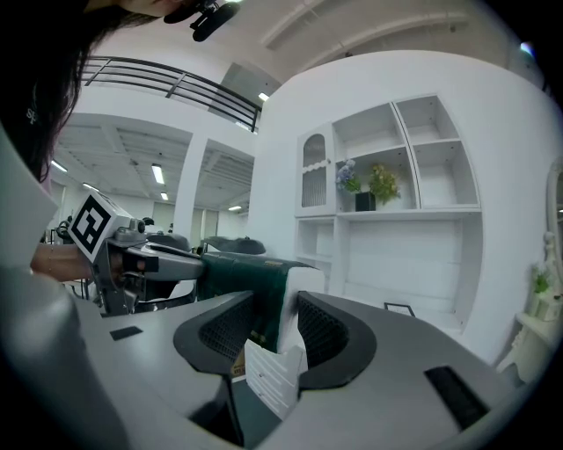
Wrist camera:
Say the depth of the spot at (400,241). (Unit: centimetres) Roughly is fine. Roughly 60 centimetres
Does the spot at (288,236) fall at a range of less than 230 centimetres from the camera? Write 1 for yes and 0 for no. 1
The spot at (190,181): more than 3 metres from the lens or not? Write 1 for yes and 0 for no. 0
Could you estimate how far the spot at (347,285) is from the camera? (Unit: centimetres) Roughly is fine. Roughly 80 centimetres
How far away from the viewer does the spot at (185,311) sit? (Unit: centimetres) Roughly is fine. Roughly 6 centimetres
